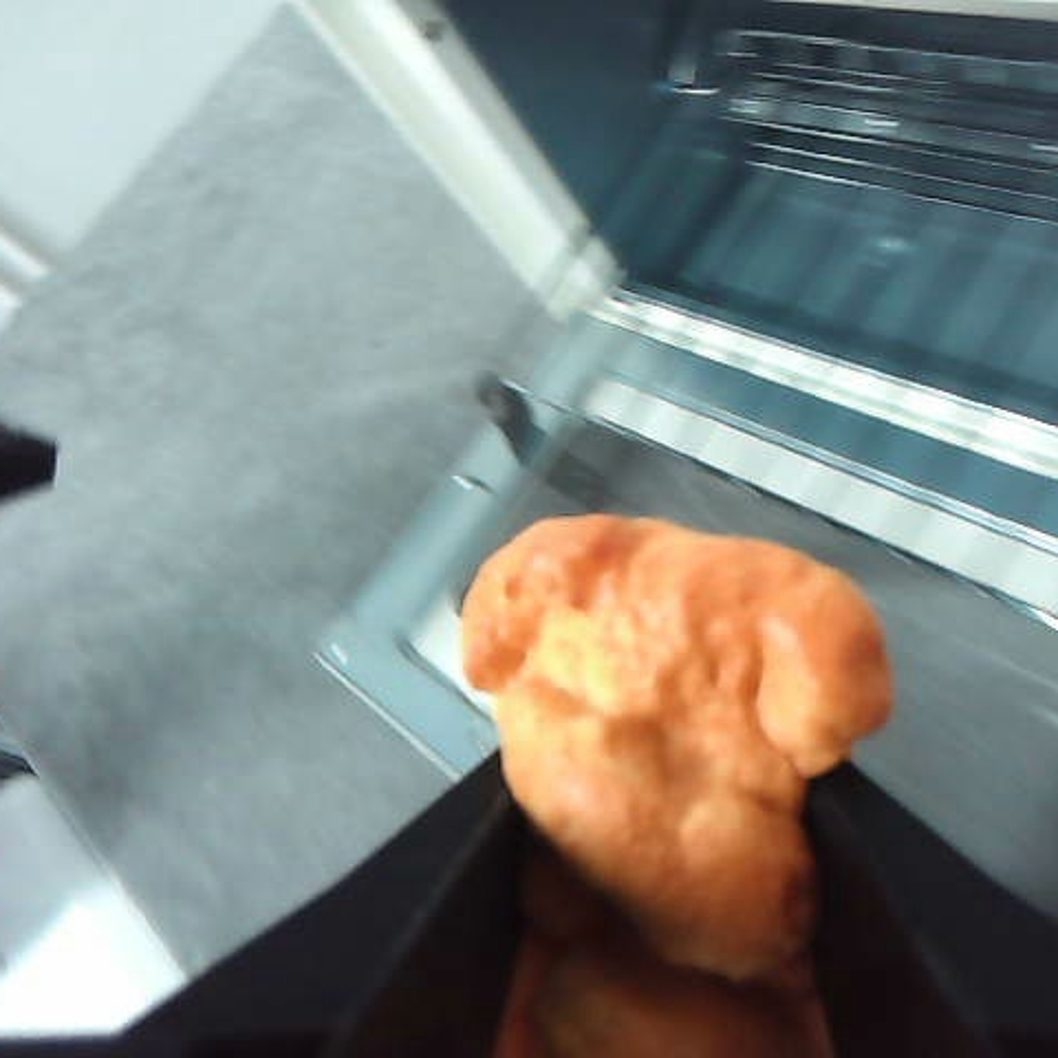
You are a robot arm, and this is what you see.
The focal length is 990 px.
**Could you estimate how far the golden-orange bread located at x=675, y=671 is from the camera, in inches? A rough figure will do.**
~4 inches

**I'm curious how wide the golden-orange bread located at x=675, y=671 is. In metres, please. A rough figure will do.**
~0.04 metres

